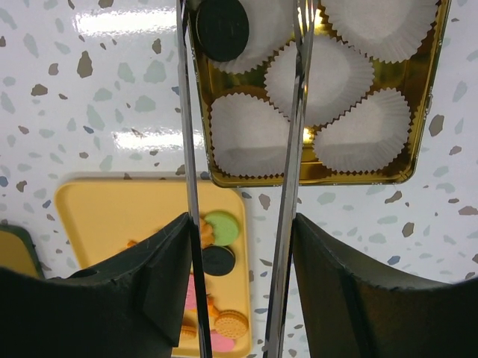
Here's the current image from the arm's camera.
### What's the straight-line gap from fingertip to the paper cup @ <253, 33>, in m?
0.152 meters.

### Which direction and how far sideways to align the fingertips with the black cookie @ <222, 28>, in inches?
0.6 inches left.

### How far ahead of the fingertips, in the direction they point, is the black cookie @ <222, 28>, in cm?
14.4 centimeters.

